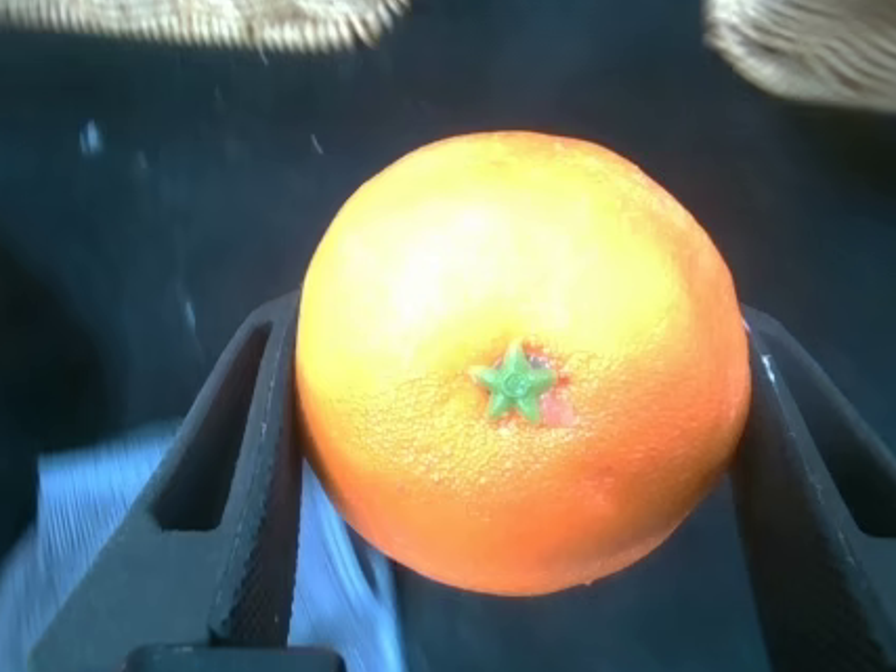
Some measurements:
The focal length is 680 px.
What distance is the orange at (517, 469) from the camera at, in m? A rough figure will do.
The estimated depth of the orange at (517, 469) from the camera is 0.09 m.
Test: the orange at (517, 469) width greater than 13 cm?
no
